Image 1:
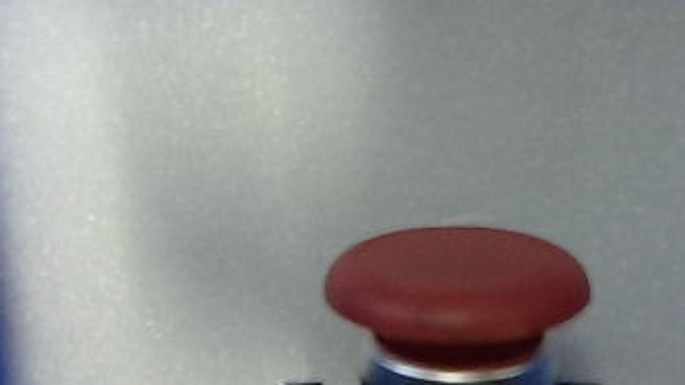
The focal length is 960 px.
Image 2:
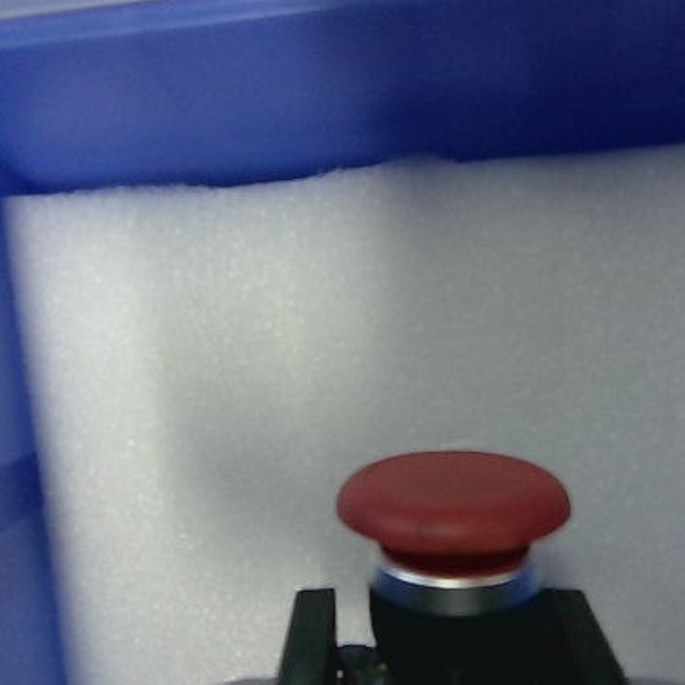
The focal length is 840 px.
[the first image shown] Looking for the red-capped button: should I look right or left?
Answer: right
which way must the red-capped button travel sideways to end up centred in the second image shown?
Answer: left
